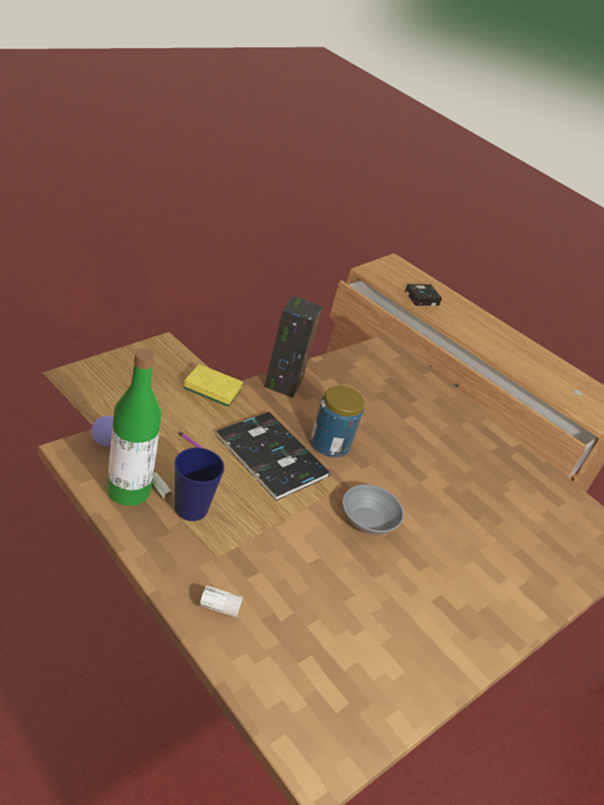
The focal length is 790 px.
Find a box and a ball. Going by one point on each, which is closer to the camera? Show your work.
Box: pixel (292, 346), depth ≈ 162.6 cm
Ball: pixel (103, 431), depth ≈ 143.0 cm
Depths: 143.0 < 162.6
Closer to the camera: ball
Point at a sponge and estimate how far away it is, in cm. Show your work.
Pixel: (213, 385)
Edges: (188, 375), (236, 395)
Span in pixels = √((236 − 188)² + (395 − 375)²) = 52 px
Real span ≈ 10.9 cm
Distance = focal length × real span / span in pixels = 790 × 10.9 / 52 = 165.6 cm
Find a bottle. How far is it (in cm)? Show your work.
Pixel: (134, 436)
Edges: (112, 424), (159, 429)
Span in pixels = √((159 − 112)² + (429 − 424)²) = 47 px
Real span ≈ 7.5 cm
Distance = focal length × real span / span in pixels = 790 × 7.5 / 47 = 126.1 cm
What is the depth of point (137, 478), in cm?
133.2
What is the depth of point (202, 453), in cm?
136.6
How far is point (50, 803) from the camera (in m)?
1.783
